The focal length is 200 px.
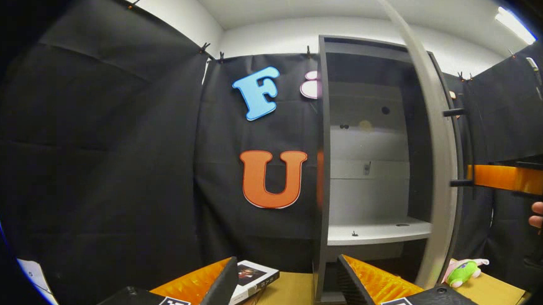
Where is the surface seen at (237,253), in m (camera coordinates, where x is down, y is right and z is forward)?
(0.533, -0.177, 0.821)

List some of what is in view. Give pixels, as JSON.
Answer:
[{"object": "cabinet door", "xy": [439, 151]}, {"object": "green plush toy", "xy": [463, 272]}]

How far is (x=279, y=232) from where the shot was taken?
78.6cm

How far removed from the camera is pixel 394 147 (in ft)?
2.02

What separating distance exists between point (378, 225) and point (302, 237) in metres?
0.38

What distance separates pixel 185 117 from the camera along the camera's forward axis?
2.957ft

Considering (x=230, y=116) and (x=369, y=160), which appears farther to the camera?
(x=230, y=116)

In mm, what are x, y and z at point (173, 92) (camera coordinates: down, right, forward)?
(-342, -481, 851)

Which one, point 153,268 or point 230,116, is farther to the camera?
point 230,116

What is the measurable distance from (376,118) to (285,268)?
824mm

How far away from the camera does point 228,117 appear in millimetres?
986

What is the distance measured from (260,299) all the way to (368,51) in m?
0.98

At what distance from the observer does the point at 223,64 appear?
112.6 cm

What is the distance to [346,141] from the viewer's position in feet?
2.15

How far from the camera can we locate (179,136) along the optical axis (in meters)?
0.85

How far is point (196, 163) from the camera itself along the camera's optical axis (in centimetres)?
90.3

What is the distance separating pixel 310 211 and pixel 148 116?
836mm

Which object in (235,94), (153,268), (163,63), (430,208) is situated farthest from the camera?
(235,94)
